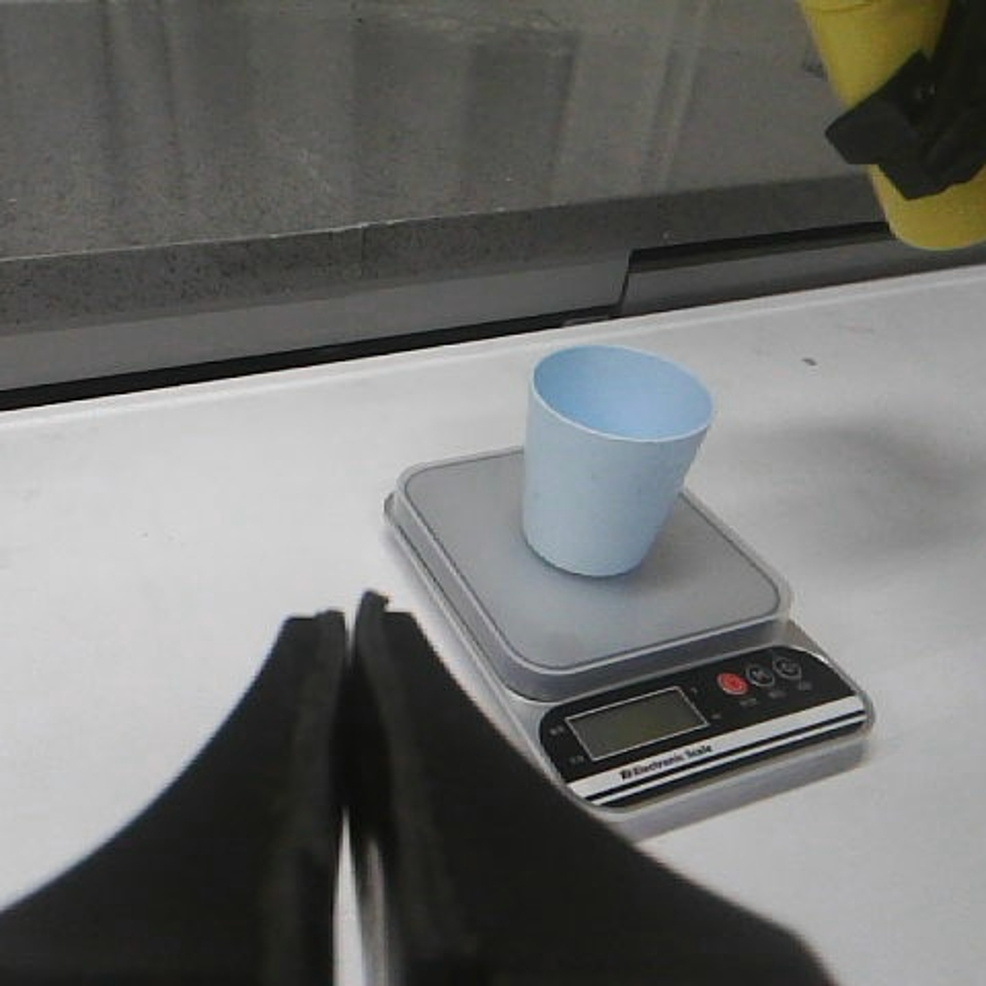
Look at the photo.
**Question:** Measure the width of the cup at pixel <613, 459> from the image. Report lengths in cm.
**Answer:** 6.6cm

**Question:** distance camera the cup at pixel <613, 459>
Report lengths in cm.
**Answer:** 39.7cm

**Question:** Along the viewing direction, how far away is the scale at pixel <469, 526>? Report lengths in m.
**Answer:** 0.472m

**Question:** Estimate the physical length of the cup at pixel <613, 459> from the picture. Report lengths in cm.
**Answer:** 10.2cm

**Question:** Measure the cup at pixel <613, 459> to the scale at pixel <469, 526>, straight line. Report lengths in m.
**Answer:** 0.095m

